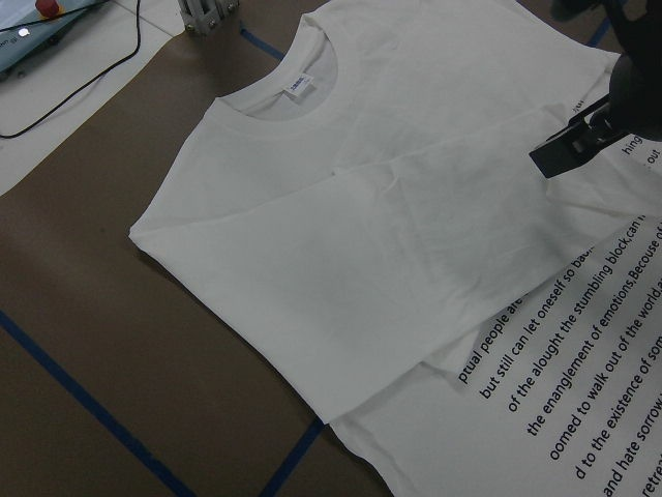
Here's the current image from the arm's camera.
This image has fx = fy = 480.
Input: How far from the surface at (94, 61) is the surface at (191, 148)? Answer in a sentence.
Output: The distance of the surface at (191, 148) from the surface at (94, 61) is about 12.9 inches.
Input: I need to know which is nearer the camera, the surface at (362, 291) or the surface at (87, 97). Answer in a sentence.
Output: Comparing the surface at (362, 291) and the surface at (87, 97), the smaller distance from the camera belongs to the surface at (362, 291).
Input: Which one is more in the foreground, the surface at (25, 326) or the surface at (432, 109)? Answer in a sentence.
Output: The surface at (25, 326) and the surface at (432, 109) differ in depth, and the closer of them is the surface at (25, 326).
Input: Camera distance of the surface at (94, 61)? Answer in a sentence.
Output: The image puts the surface at (94, 61) at a depth of 27.9 inches.
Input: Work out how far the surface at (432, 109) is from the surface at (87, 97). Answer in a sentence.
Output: Between the surface at (432, 109) and the surface at (87, 97), the distance is 19.3 inches.
